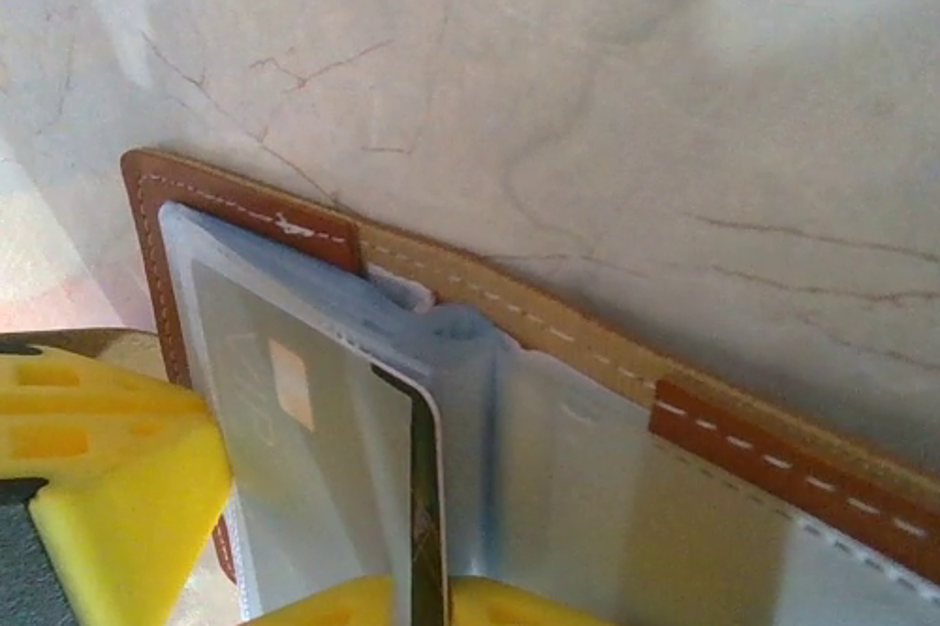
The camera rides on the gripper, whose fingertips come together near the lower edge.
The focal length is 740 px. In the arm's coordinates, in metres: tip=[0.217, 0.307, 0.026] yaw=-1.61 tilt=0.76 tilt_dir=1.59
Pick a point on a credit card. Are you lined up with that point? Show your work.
Credit card: at (314, 446)
Going straight down, the gripper lands at: (420, 613)
Gap right in the picture ≈ -0.023 m
Gap up in the picture ≈ 0.013 m
Picture right, in the arm's axes = (cos(yaw), sin(yaw)) = (cos(-1.61), sin(-1.61)) = (-0.039, -0.999)
Picture up, in the arm's axes = (-sin(yaw), cos(yaw)) = (0.999, -0.039)
Move = gap right × picture right + gap up × picture up = -0.023 × (-0.039, -0.999) + 0.013 × (0.999, -0.039) = (0.014, 0.022) m
New position = tip + move = (0.217, 0.307) + (0.014, 0.022) = (0.231, 0.329) m
Length of the move = √(0.014² + 0.022²) = 0.026 m
Lined up (within 0.02 m)? 0.026 ≥ 0.02, so no
